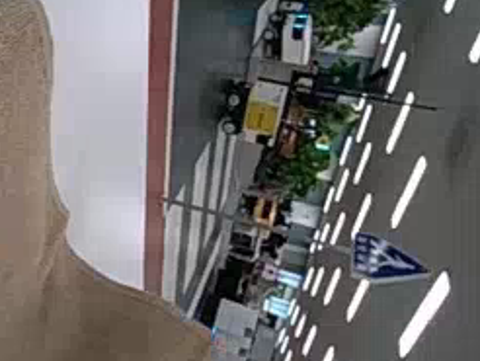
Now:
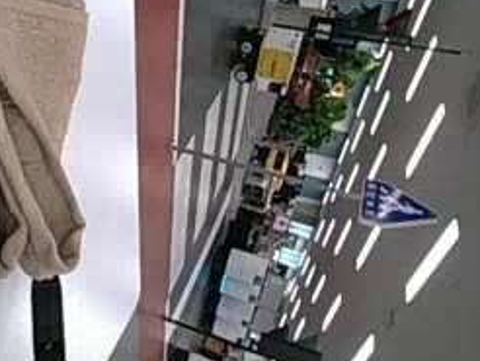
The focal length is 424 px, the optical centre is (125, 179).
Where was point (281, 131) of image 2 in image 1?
[268, 180]
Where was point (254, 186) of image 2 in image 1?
[243, 235]
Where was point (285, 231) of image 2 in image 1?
[274, 280]
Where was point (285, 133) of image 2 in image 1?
[272, 182]
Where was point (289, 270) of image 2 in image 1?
[279, 320]
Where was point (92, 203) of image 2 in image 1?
hidden
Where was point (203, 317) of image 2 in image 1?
out of view
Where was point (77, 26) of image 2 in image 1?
moved
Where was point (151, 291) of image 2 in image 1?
hidden
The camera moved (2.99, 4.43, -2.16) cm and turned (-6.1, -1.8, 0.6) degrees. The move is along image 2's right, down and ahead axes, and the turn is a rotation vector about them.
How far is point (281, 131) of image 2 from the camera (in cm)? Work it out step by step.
In image 1: (268, 180)
Lens distortion: small
Corrected for the turn = (268, 180) rotated by (6.1, 1.8, -0.6) degrees = (284, 133)
Disparity in x = 284 - 281 = 3 px, too small to triangulate
Estimated depth ≈ 894.7 cm
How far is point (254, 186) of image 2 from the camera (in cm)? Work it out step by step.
In image 1: (243, 235)
Lens distortion: small
Corrected for the turn = (243, 235) rotated by (6.1, 1.8, -0.6) degrees = (257, 189)
Disparity in x = 257 - 254 = 3 px, too small to triangulate
Estimated depth ≈ 832.9 cm
